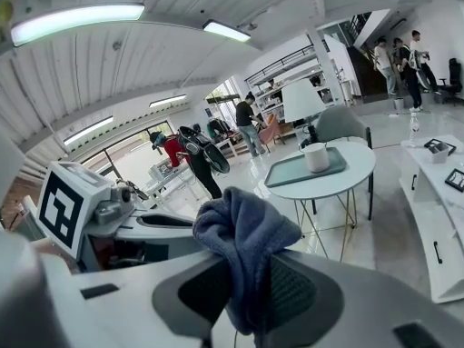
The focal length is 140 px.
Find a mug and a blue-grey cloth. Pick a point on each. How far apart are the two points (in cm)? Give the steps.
Mug: at (317, 155), depth ≈ 45.4 cm
Blue-grey cloth: at (241, 240), depth ≈ 9.3 cm
Offset across the image ≈ 28.4 cm
Depth offset = 45.4 - 9.3 = 36.1 cm
Total distance = sqrt(offset across the image^2 + depth offset^2) = sqrt(28.4^2 + 36.1^2) = 45.9 cm
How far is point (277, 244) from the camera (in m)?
0.093
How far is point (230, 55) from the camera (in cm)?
296.3
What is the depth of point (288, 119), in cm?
62.1
